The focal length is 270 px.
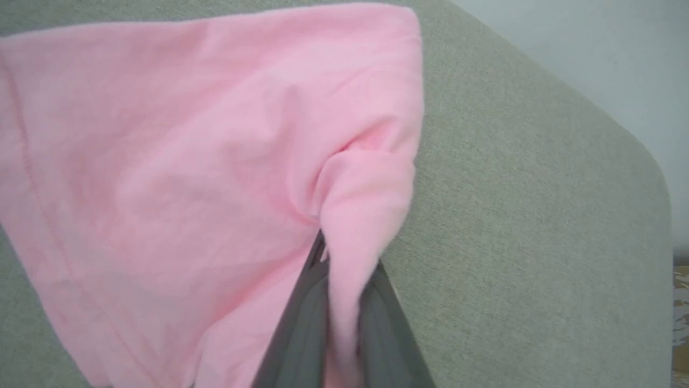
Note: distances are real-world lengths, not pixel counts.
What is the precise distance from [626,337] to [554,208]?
12.9 cm

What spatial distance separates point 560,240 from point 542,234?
0.070 ft

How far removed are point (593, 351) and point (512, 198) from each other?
138 millimetres

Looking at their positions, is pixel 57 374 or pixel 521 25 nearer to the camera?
pixel 57 374

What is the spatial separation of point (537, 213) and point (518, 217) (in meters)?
0.023

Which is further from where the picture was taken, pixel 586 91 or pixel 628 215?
pixel 586 91

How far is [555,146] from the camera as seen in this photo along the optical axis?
244 millimetres

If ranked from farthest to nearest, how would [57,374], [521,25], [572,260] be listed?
[521,25], [572,260], [57,374]

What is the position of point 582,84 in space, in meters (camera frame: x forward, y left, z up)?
(0.399, -0.378, 0.169)

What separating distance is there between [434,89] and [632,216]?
0.825ft

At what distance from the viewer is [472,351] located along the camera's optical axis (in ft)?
0.556

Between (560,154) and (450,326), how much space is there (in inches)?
7.73

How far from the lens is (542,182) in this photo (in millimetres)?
224

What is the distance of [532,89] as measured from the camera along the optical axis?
0.854 feet

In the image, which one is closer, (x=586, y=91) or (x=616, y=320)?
(x=616, y=320)

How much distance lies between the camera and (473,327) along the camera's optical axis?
17.3cm

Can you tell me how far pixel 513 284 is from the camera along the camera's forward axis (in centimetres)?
18.9

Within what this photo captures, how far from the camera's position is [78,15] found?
0.151 metres

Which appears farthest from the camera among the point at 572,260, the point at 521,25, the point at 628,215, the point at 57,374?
the point at 521,25

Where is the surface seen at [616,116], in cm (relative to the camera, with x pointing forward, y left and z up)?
(41.3, -45.1, 12.5)

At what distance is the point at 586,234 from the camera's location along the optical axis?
0.743ft

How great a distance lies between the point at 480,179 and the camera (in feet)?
0.668

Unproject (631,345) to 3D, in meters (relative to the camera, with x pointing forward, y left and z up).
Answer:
(0.213, -0.253, -0.133)
